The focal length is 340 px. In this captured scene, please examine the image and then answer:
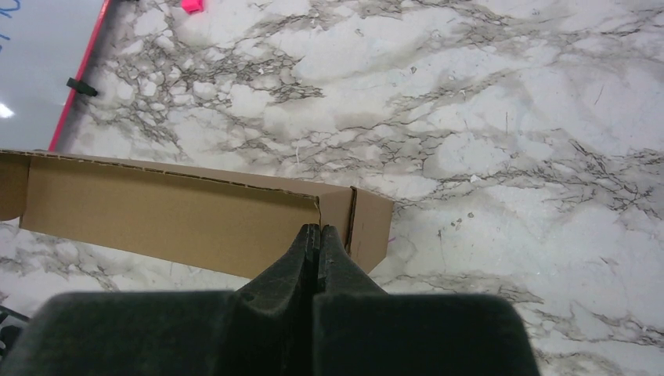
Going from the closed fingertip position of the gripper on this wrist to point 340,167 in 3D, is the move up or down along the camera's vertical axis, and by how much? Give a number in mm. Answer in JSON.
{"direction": "up", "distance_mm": 44}

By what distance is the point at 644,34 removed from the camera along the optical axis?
0.312 meters

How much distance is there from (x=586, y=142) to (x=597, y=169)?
0.089ft

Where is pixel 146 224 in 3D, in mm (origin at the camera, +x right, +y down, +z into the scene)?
(-122, 22, 220)

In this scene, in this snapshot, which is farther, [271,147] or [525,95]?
[271,147]

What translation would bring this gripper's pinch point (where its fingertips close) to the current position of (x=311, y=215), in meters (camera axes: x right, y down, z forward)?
(-0.008, -0.005, 0.042)

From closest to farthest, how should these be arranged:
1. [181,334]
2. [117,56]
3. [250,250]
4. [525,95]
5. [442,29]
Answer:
[181,334]
[250,250]
[525,95]
[442,29]
[117,56]

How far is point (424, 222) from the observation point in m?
0.351

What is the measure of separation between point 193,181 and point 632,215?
367mm

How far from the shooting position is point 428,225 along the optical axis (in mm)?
350

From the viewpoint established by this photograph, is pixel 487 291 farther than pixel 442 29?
No

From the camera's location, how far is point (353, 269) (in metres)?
0.092

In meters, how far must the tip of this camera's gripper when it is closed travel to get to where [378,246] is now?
0.173

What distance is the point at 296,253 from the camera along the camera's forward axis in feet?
0.349

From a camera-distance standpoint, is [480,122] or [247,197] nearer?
[247,197]

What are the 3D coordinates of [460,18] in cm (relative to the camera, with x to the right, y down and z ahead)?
(13.4, -18.3, 36.0)

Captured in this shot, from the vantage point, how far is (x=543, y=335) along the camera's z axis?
312 mm

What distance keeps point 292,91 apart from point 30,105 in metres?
0.367

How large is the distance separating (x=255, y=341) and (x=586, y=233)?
0.362m

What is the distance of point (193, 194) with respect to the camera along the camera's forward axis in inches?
8.30

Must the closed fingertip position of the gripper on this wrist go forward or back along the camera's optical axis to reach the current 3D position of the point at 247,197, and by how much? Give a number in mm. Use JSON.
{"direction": "forward", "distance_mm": 52}

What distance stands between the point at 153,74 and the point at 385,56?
0.321m

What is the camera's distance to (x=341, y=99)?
38.9 cm

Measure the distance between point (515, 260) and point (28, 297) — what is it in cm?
65.6

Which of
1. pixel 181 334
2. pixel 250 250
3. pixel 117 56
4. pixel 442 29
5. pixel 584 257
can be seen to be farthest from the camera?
pixel 117 56

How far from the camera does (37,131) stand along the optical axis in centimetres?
46.7

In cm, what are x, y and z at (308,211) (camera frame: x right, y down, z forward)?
(-1.4, 1.2, 19.1)
